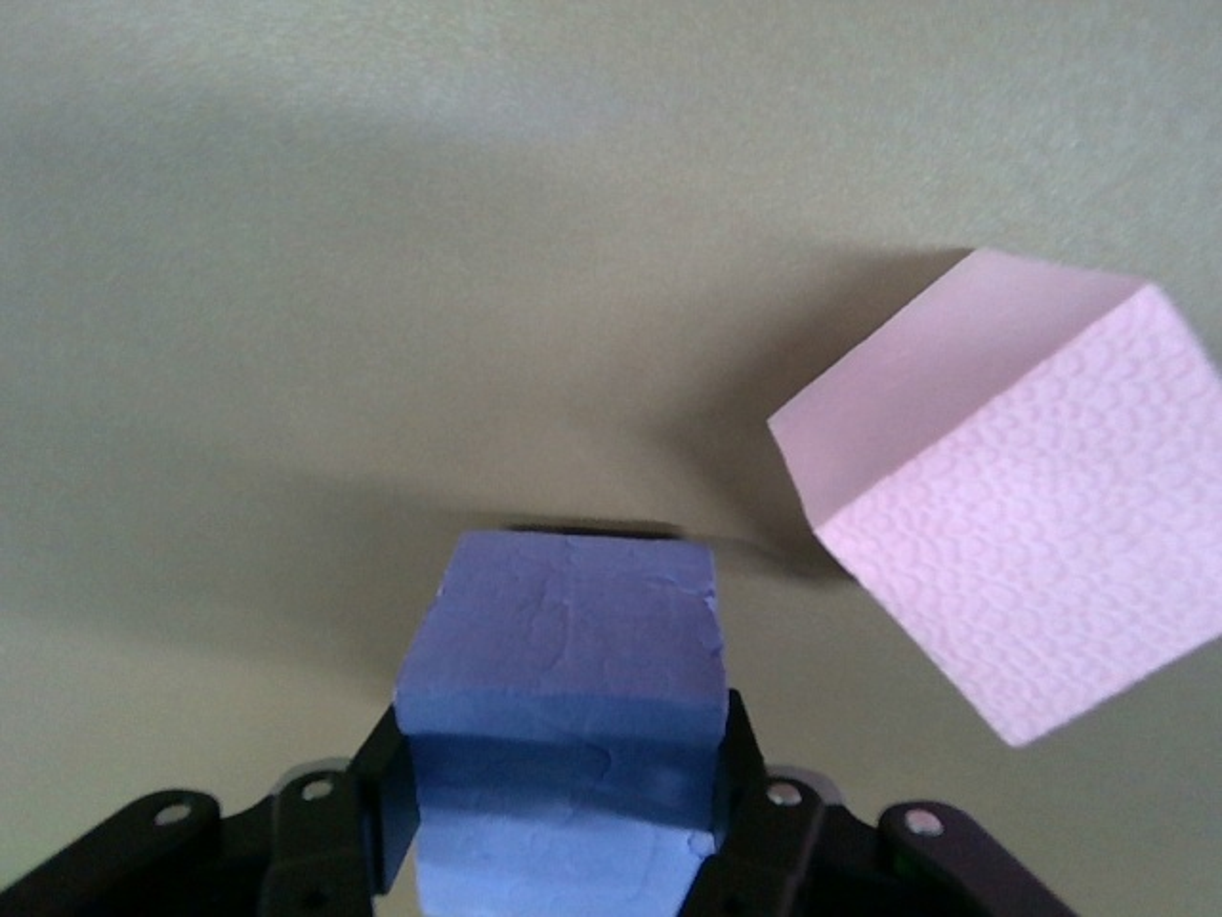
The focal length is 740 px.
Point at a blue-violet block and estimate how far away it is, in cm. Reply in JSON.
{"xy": [568, 669], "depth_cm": 13.6}
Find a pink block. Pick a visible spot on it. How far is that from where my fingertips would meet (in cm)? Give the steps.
Where the fingertips would meet: at (570, 746), depth: about 16.4 cm
Pink block: at (1011, 509), depth: about 11.6 cm
Forward = object depth - fingertip depth = 11.6 - 16.4 = -4.8 cm
Right of the fingertips: about 7.2 cm
Down from the fingertips: about -5.6 cm
Straight-line distance = sqrt(forward^2 + right^2 + down^2) = sqrt((-4.8)^2 + 7.2^2 + (-5.6)^2) = 10.3 cm
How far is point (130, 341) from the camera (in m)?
0.18
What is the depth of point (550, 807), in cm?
13.8
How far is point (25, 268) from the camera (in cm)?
17.7
